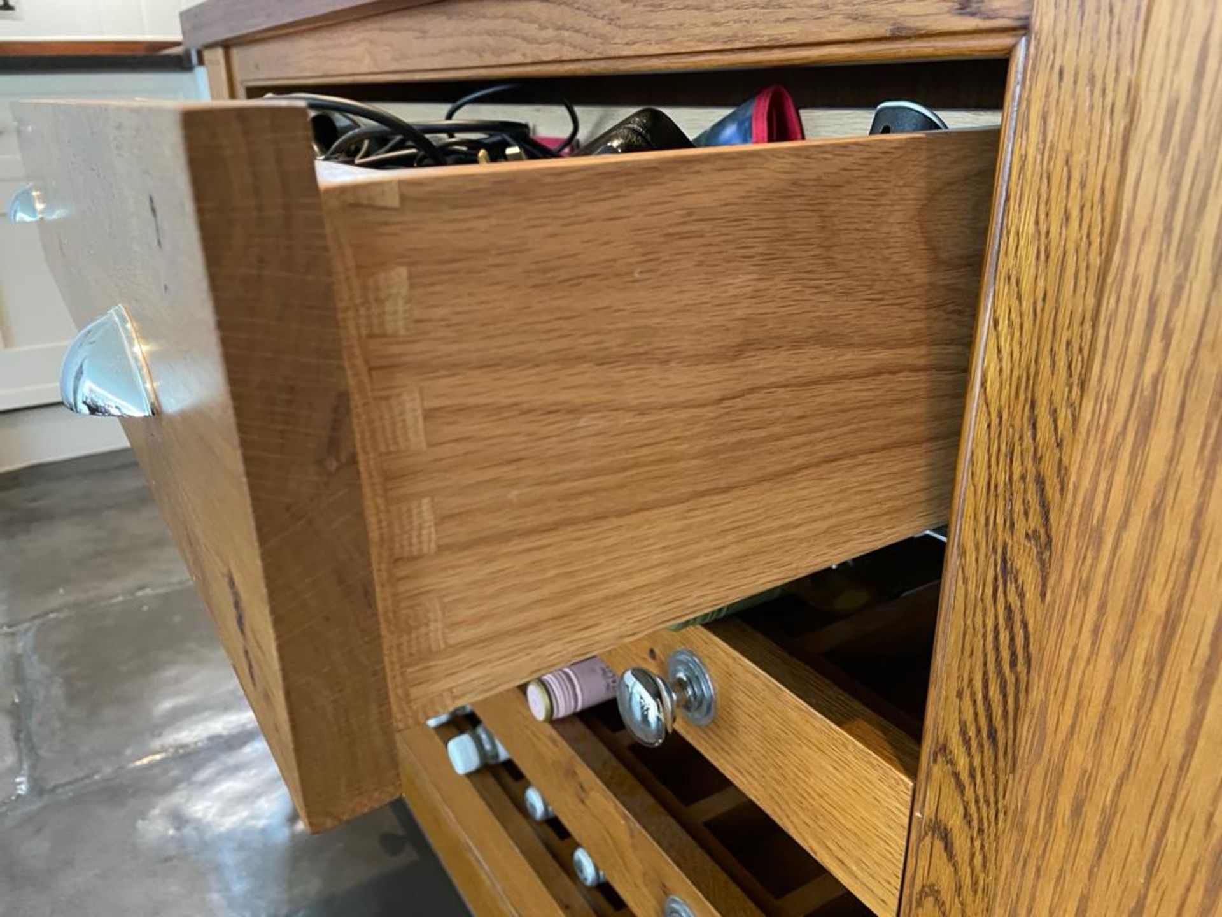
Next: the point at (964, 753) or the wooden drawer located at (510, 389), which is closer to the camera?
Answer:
The wooden drawer located at (510, 389)
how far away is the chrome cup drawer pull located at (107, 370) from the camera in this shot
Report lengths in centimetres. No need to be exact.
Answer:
Around 56 centimetres
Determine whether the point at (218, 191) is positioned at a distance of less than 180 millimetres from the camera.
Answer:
No
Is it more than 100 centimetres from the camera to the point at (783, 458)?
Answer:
No
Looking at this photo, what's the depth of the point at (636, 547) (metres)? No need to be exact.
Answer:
Around 0.54 metres
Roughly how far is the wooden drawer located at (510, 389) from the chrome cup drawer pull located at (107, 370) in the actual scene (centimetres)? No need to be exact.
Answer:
Around 18 centimetres
